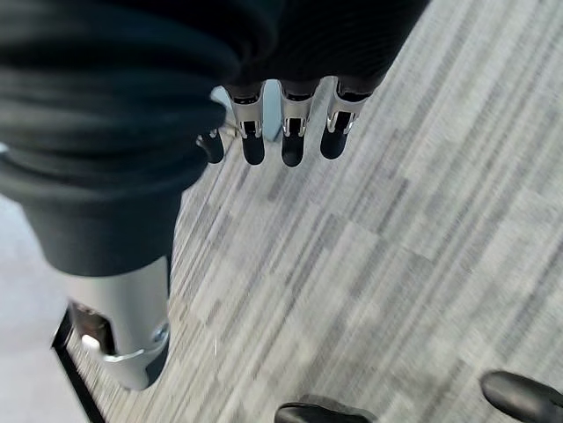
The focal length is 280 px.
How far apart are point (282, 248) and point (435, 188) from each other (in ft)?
1.25

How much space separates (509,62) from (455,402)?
0.66 metres

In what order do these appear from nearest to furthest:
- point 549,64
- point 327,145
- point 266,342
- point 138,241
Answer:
1. point 138,241
2. point 327,145
3. point 549,64
4. point 266,342

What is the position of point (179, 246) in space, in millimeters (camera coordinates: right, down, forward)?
(-323, 77, 1015)

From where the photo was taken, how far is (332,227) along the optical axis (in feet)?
2.25

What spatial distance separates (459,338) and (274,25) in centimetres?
62.6

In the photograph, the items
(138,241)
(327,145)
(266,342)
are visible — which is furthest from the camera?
(266,342)

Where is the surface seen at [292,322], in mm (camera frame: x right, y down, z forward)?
(62, 247, 707)

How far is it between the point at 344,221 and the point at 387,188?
0.396 ft

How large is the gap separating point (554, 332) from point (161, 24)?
26.01 inches

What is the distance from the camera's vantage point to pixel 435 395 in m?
0.52

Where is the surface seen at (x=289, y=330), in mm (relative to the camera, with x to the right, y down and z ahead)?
(56, 266, 709)

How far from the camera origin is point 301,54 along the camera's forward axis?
0.08 metres

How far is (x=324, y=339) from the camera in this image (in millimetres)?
658

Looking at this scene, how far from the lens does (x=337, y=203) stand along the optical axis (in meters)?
0.69

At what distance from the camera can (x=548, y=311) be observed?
0.46 meters

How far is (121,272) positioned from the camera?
0.07 m

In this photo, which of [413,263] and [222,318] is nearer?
[413,263]

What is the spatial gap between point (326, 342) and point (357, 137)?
49.7cm

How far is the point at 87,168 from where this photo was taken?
0.05 meters

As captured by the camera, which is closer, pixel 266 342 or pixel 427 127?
pixel 427 127

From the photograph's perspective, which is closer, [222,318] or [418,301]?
[418,301]

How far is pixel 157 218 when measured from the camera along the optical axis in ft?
0.23
